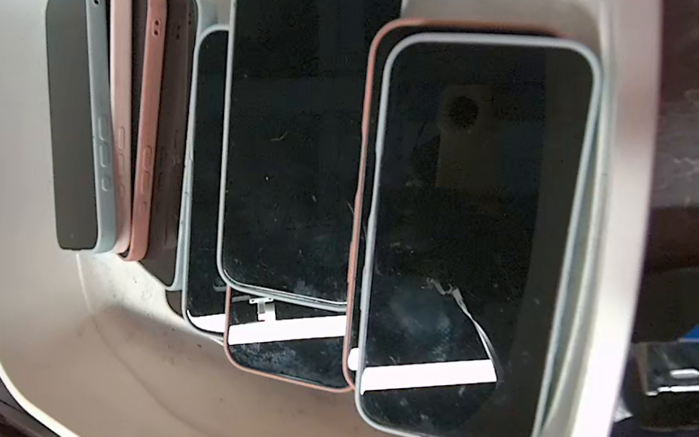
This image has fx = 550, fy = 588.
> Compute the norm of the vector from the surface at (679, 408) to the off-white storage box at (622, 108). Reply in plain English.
Straight-line distance, the surface at (679, 408) to the off-white storage box at (622, 108): 11.1 centimetres.
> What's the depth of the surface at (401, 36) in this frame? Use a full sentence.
In this image, the depth of the surface at (401, 36) is roughly 21.5 centimetres.
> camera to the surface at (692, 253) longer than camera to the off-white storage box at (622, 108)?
yes
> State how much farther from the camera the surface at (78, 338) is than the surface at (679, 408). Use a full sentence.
Along the optical axis, the surface at (78, 338) is offset behind the surface at (679, 408) by 16.6 centimetres.
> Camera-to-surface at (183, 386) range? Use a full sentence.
The surface at (183, 386) lies at roughly 32.6 centimetres from the camera.
